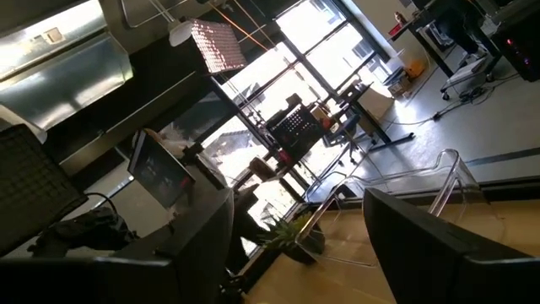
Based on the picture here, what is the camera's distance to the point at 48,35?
1951 mm

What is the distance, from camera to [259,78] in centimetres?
408.9

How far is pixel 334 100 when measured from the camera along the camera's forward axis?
14.418ft

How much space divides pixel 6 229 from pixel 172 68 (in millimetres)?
2596

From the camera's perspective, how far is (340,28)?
4.791 metres

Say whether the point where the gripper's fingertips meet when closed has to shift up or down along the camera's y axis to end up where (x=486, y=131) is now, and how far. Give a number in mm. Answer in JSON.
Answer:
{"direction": "up", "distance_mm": 192}

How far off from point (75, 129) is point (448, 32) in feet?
14.461

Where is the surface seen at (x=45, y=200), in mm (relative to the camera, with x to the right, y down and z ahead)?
(-1383, 287, 1623)

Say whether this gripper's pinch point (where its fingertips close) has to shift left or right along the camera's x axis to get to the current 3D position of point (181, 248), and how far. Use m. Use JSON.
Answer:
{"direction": "left", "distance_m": 0.031}

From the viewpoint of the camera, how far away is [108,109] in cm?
327.3

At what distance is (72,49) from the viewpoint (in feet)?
7.204

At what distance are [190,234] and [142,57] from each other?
13.285 feet

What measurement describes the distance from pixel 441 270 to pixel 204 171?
1596 millimetres

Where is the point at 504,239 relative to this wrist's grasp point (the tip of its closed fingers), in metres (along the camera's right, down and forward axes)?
(0.253, 0.081, 0.201)

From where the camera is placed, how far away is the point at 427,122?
325.0 centimetres

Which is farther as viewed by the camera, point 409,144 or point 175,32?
point 409,144

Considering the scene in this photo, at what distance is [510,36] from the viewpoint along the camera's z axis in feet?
7.384

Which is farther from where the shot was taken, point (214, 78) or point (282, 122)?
point (214, 78)

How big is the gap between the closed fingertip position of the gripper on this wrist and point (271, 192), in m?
3.337

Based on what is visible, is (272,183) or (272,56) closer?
(272,183)

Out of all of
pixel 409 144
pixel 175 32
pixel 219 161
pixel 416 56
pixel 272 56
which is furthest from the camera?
pixel 416 56

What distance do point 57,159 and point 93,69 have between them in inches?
47.51

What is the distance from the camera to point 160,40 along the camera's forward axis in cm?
364.1

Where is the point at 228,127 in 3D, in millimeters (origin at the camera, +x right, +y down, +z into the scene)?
(-627, -330, 3650)

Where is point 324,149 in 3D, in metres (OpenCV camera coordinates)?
(0.707, -0.040, 3.941)

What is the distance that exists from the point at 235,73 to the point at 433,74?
316.1cm

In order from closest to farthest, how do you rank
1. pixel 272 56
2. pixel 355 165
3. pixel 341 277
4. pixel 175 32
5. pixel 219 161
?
1. pixel 341 277
2. pixel 175 32
3. pixel 219 161
4. pixel 355 165
5. pixel 272 56
